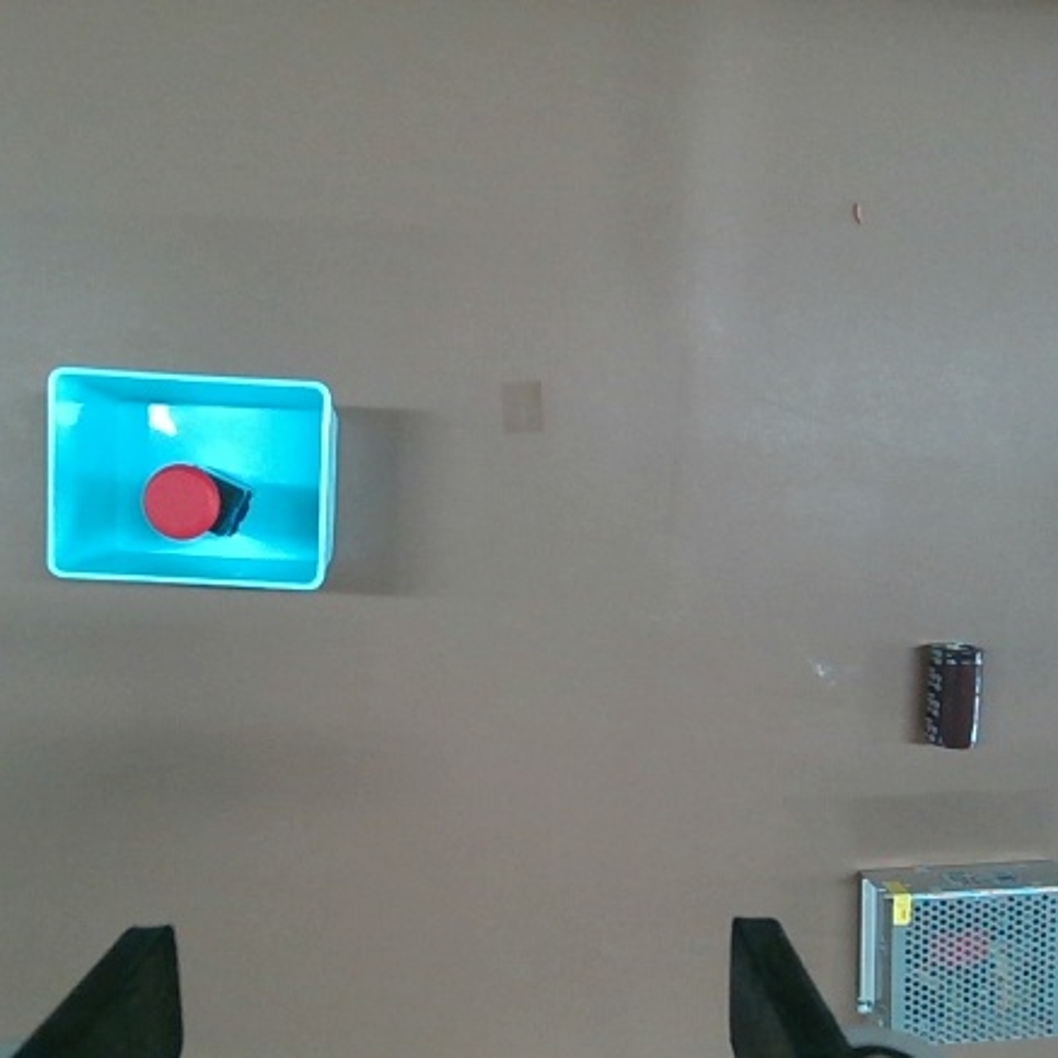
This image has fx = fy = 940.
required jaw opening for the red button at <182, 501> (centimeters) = 4
